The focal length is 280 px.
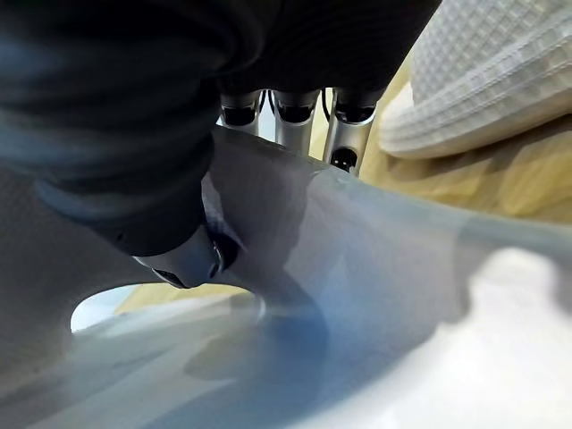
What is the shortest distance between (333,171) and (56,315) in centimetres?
11.5

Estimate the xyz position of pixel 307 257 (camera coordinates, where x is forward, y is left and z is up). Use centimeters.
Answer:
(11.4, -1.4, -1.2)

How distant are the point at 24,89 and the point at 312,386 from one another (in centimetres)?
10.5

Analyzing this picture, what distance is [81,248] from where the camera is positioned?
9.3 cm

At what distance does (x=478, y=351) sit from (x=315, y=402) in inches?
2.18

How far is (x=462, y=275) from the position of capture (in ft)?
0.355

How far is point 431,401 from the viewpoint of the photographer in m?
0.083

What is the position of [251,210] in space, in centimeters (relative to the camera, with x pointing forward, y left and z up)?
(11.2, 0.8, 0.7)

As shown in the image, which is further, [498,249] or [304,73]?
[498,249]

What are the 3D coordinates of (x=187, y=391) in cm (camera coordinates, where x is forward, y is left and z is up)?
(10.2, 3.1, -5.9)

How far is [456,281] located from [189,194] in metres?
0.102

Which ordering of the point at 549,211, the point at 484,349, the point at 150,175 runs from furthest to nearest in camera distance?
1. the point at 549,211
2. the point at 484,349
3. the point at 150,175

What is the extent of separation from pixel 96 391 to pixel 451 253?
141 millimetres

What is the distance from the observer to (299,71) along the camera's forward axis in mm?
73

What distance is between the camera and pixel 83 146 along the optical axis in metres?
0.048

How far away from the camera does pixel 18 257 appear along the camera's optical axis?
0.085m

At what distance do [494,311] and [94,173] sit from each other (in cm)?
12.8

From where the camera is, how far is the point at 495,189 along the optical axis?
16.5 cm

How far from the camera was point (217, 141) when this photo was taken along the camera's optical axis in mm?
102

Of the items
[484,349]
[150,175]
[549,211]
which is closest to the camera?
[150,175]

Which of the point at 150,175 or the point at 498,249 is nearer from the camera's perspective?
the point at 150,175

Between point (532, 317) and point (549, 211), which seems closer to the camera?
point (532, 317)

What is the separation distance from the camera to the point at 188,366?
0.358 feet
